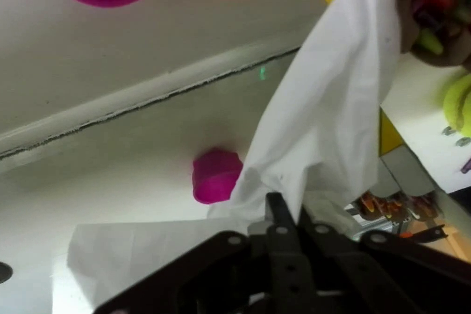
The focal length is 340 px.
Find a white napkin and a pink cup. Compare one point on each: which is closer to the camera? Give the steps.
White napkin: pixel (314, 144), depth ≈ 15.0 cm
Pink cup: pixel (218, 165), depth ≈ 31.9 cm
Compare the depths: 15.0 < 31.9
Closer to the camera: white napkin
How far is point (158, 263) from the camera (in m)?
0.17
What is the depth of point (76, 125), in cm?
26.3
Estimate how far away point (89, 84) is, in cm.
23.8
